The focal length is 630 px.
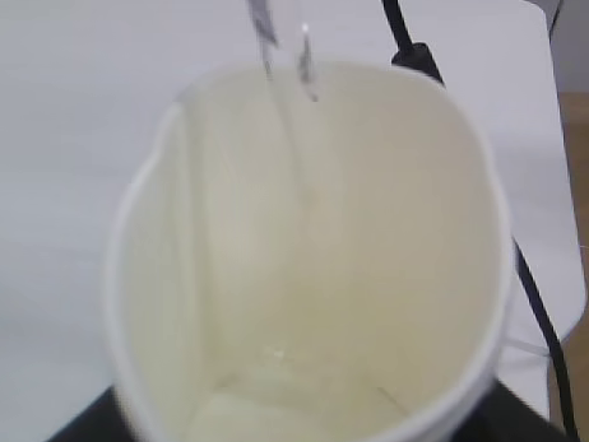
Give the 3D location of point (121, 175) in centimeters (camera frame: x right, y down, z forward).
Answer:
(-11.1, -2.9, 40.4)

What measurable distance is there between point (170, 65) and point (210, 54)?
0.122 feet

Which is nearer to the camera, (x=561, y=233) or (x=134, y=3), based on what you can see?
(x=561, y=233)

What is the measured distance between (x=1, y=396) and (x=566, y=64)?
1.618m

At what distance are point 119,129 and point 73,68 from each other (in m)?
0.101

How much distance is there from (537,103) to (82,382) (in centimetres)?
36.9

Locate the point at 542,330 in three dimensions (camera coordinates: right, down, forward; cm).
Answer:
(11.8, 5.2, 30.0)

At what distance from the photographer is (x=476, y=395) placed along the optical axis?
0.312 feet

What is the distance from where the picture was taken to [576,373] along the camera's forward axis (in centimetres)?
105.9

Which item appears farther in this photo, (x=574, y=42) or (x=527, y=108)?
(x=574, y=42)

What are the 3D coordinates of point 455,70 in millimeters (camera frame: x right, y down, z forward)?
(130, -121, 508)

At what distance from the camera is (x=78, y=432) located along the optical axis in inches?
3.39

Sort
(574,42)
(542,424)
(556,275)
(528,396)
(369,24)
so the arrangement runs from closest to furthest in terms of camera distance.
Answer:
(542,424) → (528,396) → (556,275) → (369,24) → (574,42)

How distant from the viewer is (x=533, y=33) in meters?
0.556

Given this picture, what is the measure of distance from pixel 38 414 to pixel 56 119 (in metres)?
0.242

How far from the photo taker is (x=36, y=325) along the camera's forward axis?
1.029 ft

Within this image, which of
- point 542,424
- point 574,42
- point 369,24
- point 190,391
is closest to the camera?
point 542,424

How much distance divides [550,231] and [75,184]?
0.951ft

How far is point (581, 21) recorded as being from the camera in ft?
4.971

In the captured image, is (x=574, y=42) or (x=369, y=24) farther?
(x=574, y=42)

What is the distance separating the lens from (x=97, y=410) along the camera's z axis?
0.092 metres

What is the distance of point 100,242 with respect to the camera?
1.175 ft

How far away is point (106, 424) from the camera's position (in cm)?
8.8
